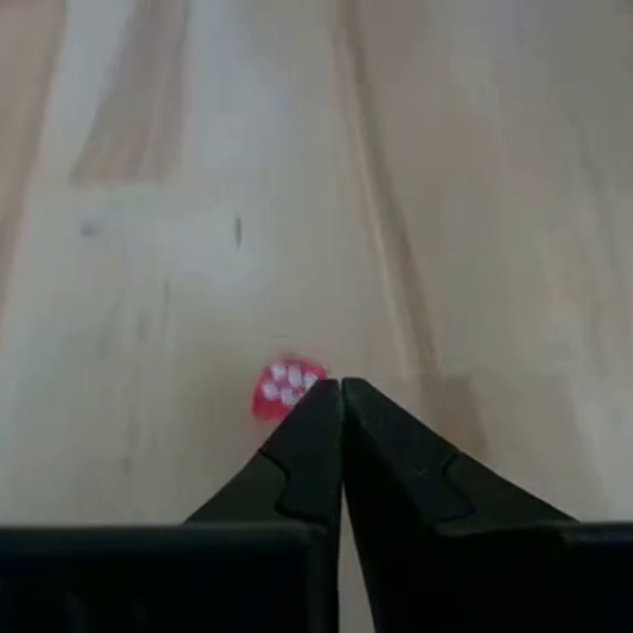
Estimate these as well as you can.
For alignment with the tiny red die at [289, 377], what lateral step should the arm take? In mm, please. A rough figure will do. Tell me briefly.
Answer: From here, 12 mm to the left.
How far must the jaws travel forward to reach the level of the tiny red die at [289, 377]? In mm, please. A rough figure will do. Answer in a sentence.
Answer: It's 19 mm.
